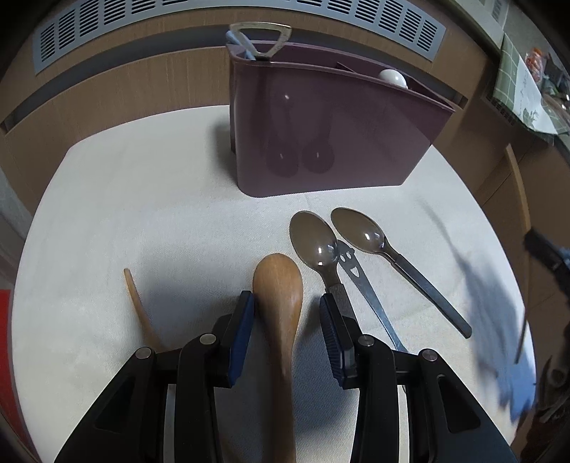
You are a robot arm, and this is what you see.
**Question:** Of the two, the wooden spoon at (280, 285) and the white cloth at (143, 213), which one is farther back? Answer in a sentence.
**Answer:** The white cloth is further.

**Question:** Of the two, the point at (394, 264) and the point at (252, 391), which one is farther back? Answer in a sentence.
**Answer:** The point at (394, 264) is further.

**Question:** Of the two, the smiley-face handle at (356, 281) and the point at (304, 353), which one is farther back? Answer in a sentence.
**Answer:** The smiley-face handle at (356, 281) is further.

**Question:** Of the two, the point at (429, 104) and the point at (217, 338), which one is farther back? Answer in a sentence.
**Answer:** The point at (429, 104) is further.

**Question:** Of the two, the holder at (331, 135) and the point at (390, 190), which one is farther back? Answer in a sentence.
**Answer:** The point at (390, 190) is further.

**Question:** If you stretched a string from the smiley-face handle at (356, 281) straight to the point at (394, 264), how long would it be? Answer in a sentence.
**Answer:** That's roughly 38 millimetres.

